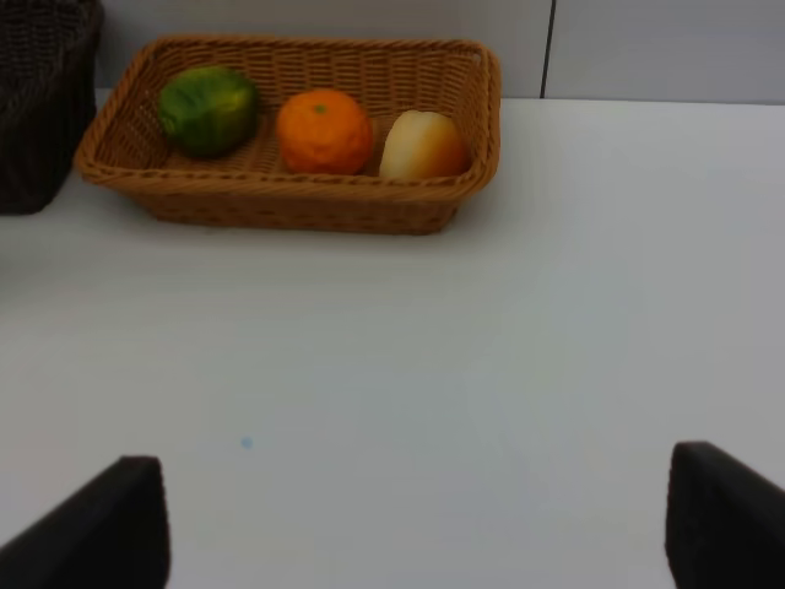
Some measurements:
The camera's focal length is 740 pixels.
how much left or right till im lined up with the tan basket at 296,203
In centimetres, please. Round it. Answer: left by 7 centimetres
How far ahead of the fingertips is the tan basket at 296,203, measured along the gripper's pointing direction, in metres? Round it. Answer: 0.40 metres
